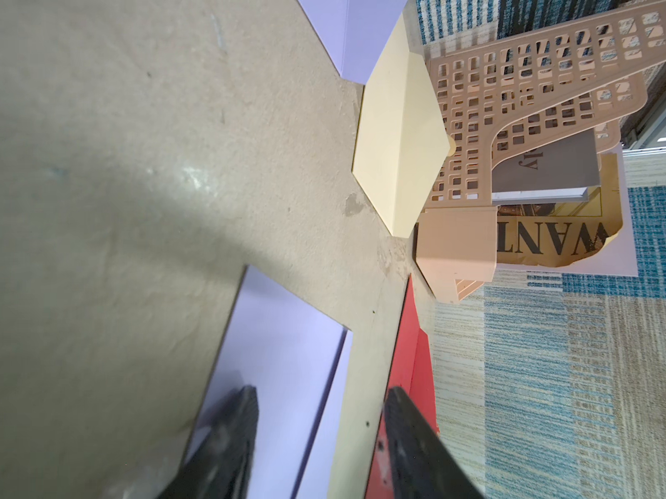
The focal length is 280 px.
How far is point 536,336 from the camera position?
59.8 cm

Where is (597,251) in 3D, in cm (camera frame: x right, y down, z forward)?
(44.6, 0.3, 48.7)

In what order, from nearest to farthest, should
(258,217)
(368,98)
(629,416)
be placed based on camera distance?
1. (258,217)
2. (368,98)
3. (629,416)

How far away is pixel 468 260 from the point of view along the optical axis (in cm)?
34.6

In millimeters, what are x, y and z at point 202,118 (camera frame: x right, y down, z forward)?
(-36, -34, 75)

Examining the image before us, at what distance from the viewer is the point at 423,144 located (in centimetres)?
28.5

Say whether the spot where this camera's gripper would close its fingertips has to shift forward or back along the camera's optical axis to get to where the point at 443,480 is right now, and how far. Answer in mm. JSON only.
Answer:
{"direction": "back", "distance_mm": 31}

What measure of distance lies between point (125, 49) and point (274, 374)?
98 mm

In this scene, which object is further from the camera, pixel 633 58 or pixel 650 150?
pixel 650 150

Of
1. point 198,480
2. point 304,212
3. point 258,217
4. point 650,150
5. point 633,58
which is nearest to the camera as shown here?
point 198,480

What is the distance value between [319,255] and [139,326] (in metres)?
0.088

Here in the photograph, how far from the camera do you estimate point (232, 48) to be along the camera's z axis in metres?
0.085

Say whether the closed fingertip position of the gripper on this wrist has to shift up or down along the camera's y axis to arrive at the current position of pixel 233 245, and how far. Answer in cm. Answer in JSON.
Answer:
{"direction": "up", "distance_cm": 4.9}

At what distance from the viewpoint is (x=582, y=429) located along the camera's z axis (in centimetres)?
53.2

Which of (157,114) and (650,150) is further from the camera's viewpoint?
(650,150)

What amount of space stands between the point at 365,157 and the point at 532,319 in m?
0.605

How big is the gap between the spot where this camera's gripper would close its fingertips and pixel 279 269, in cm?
4.6

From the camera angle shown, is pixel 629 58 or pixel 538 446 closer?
pixel 629 58

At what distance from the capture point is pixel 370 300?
8.35 inches

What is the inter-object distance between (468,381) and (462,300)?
16.5 centimetres

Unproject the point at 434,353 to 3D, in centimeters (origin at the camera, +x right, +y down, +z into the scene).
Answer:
(23.8, 22.9, 67.5)

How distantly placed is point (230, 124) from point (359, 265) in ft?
0.410

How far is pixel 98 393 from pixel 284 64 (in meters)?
0.115

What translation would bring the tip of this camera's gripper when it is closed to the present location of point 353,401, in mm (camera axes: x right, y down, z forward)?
(16, 45, 89)

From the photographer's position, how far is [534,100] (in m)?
0.357

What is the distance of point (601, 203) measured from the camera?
1.645 feet

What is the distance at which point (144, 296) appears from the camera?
2.50 inches
